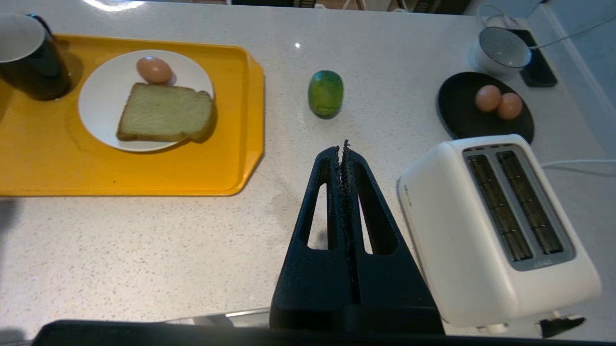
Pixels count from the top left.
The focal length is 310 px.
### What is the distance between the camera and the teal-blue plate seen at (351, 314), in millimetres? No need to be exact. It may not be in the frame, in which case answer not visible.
not visible

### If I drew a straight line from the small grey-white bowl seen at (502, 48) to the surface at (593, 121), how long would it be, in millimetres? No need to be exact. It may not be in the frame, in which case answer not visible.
around 260mm

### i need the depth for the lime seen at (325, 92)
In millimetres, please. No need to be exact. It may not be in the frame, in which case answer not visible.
around 512mm

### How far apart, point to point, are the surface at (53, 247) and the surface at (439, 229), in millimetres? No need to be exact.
around 510mm

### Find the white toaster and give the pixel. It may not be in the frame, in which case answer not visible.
(495, 226)

